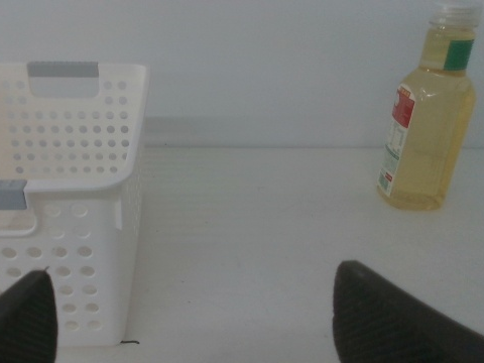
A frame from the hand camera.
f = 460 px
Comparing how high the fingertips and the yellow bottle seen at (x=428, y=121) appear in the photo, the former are lower.
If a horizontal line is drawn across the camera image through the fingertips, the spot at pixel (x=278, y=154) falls above it.
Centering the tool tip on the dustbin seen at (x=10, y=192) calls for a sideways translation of 3.7 inches left.
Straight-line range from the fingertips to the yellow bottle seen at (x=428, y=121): 15.7 inches.
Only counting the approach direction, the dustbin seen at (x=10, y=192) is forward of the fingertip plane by 4.8 inches.
